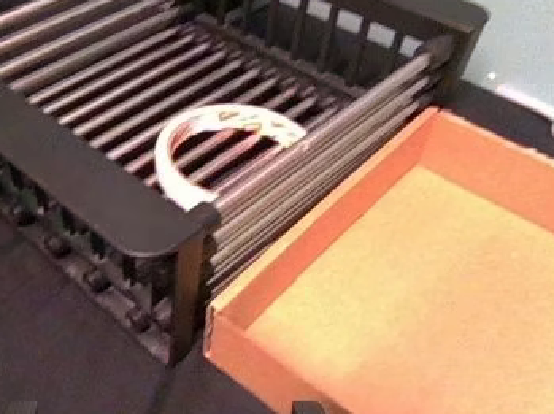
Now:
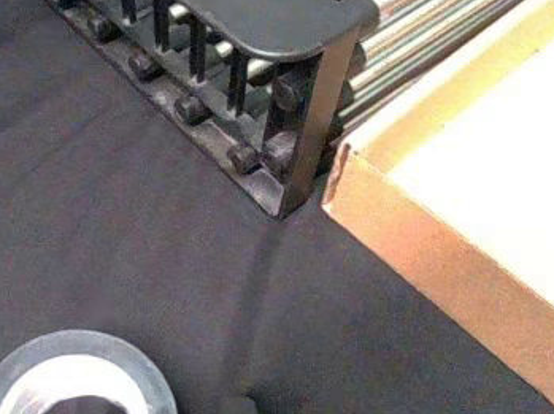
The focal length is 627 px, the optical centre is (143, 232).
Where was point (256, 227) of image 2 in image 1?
[151, 375]
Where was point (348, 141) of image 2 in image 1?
[213, 305]
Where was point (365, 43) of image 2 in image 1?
[216, 233]
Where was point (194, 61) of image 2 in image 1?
[95, 242]
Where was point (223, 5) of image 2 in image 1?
[104, 218]
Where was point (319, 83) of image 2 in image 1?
[180, 270]
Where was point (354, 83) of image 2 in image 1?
[213, 260]
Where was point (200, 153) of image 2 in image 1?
[105, 315]
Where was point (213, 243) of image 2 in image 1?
[117, 391]
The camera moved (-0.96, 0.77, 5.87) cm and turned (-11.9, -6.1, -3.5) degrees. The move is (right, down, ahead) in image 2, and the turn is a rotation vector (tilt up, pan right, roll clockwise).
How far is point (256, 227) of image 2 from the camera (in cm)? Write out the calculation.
In image 1: (151, 375)
Lens distortion: small
Without the rotation = (151, 375) rotated by (11.9, 6.1, 3.5) degrees = (213, 245)
Disparity in x = 213 - 256 = -43 px
Pixels from centre = 213 - 143 = 70 px
Depth = (focal length * move right - pixels from centre * move ahead) / disparity = (627 * (-0.96) - 70 * 5.87) / (-43) = (-601.92 - 410.9) / (-43) = -1012.82 / (-43) = 23.6 cm
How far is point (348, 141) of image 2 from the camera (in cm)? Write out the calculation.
In image 1: (213, 305)
Lens distortion: small
Without the rotation = (213, 305) rotated by (11.9, 6.1, 3.5) degrees = (281, 181)
Disparity in x = 281 - 348 = -67 px
Pixels from centre = 281 - 143 = 138 px
Depth = (focal length * move right - pixels from centre * move ahead) / disparity = (627 * (-0.96) - 138 * 5.87) / (-67) = (-601.92 - 810.06) / (-67) = -1411.98 / (-67) = 21.1 cm
